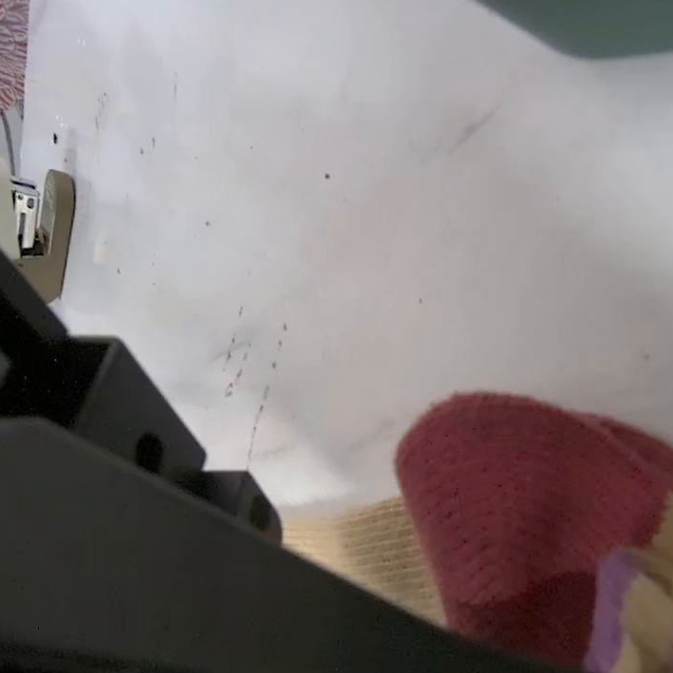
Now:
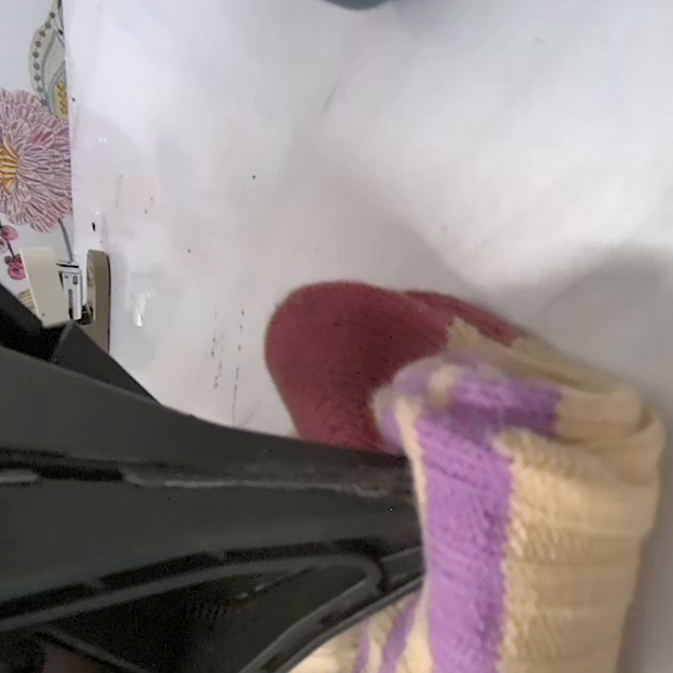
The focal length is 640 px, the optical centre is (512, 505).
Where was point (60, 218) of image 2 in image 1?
[3, 110]
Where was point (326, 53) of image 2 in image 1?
[474, 71]
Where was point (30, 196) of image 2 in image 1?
out of view
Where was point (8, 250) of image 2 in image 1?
out of view
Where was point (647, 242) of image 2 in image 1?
out of view
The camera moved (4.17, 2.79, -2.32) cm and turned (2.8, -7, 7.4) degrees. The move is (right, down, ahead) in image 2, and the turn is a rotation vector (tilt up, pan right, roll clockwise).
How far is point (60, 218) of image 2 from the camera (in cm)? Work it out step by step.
In image 1: (3, 110)
Lens distortion: small, but non-square pixels can throw off triangulation
Estimated depth ≈ 52.7 cm
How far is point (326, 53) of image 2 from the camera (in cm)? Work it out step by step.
In image 1: (474, 71)
Lens distortion: small, but non-square pixels can throw off triangulation
Estimated depth ≈ 14.9 cm
